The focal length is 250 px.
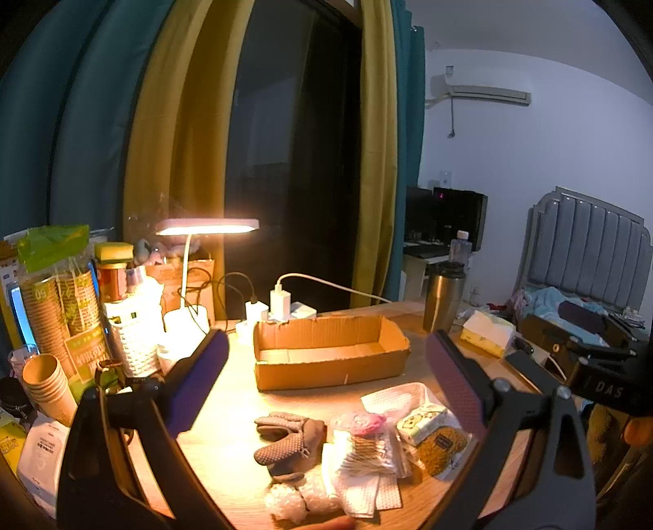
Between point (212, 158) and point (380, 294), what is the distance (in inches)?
38.89

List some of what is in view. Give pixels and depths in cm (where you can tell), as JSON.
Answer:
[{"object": "empty cardboard box", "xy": [331, 353]}, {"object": "lit desk lamp", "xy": [208, 226], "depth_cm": 29.3}, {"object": "brown fuzzy pouch", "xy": [443, 447], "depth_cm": 22.3}, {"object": "white woven basket", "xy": [133, 343], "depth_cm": 29.6}, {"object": "tissue pack", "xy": [423, 420], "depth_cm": 26.0}]

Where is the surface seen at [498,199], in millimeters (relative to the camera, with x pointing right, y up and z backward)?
(1491, 544, -1704)

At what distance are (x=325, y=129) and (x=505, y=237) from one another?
67.79 inches

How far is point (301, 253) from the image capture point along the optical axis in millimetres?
1164

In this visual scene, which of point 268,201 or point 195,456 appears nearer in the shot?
point 195,456

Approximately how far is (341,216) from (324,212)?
0.284 feet

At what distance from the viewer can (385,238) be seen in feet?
3.825

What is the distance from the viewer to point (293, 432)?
265mm

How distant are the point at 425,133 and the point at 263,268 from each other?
198.2cm

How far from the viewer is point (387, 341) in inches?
18.77

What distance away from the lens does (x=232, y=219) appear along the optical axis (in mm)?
322

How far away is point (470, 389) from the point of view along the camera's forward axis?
66mm

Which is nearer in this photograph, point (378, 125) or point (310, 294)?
point (378, 125)

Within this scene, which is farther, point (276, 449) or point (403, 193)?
point (403, 193)

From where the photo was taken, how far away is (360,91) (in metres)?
0.939

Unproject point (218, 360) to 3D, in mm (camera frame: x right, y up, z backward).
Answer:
(-47, -43, -96)

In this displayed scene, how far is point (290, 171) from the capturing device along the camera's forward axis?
1047 millimetres
